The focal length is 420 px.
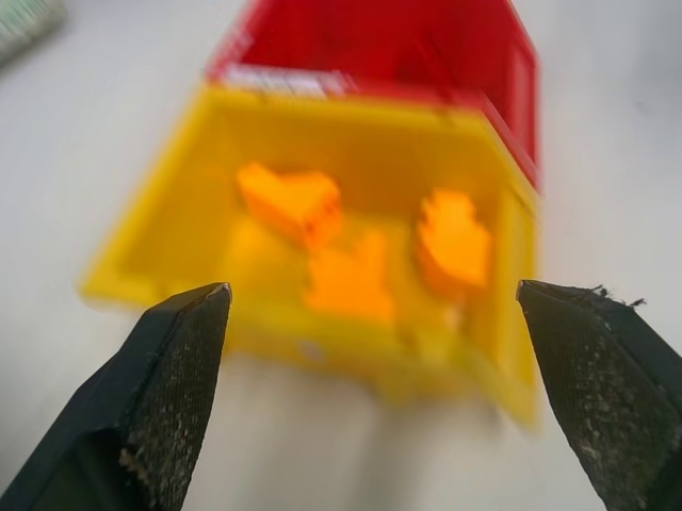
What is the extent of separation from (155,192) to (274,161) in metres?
0.07

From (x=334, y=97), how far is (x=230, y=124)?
55 millimetres

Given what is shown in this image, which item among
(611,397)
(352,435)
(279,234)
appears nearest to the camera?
(611,397)

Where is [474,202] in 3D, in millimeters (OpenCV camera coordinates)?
(65, -26, 205)

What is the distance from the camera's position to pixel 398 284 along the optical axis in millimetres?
215

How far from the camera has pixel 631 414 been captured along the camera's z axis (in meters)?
0.06

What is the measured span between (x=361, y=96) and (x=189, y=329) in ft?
0.48

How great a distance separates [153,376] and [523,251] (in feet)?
0.53

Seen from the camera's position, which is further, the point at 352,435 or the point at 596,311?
the point at 352,435

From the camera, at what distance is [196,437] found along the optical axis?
0.08 meters

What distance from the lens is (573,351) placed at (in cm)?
7.9

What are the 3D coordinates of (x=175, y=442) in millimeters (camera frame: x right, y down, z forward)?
(-27, 30, 68)

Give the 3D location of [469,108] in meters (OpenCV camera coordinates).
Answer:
(0.056, -0.065, 0.182)

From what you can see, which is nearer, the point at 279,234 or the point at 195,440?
the point at 195,440

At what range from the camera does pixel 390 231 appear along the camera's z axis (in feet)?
0.76

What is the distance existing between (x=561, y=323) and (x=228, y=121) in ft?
0.59

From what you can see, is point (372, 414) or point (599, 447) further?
point (372, 414)

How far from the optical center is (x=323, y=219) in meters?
0.22

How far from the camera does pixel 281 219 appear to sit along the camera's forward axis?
222 millimetres

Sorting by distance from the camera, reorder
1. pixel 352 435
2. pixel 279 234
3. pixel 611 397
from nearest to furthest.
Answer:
pixel 611 397 < pixel 352 435 < pixel 279 234

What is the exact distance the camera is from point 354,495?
0.17 metres

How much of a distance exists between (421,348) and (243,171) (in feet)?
0.47

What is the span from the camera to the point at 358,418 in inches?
7.15
